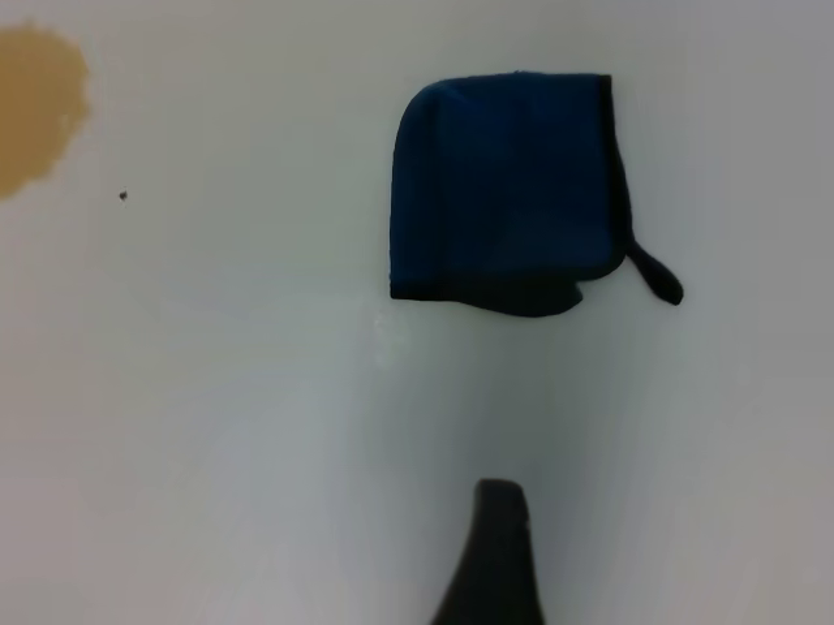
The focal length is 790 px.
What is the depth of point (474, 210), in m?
0.416
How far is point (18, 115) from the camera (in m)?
0.416
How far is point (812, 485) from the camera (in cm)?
42.7
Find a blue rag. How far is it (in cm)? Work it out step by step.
Position in the image: (508, 189)
Endpoints: (536, 73), (536, 317)
Size in pixels = 317 - 73 = 244 px
True size ≈ 13.4 cm
Distance from the camera = focal length · true size / size in pixels = 790 · 13.4 / 244 = 43.4 cm
